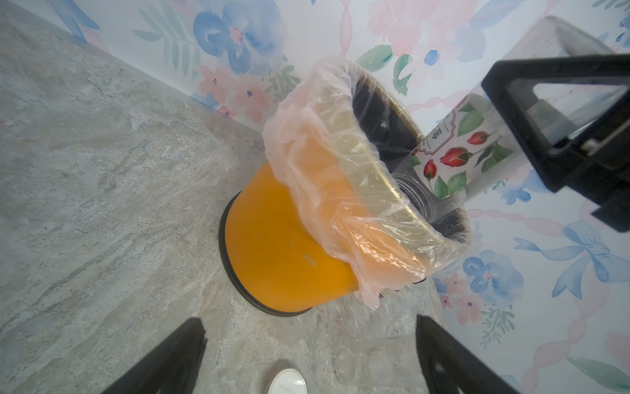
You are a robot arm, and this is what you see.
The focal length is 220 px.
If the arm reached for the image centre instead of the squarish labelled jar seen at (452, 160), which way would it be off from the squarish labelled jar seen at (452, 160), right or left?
left
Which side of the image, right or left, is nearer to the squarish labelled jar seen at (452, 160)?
right
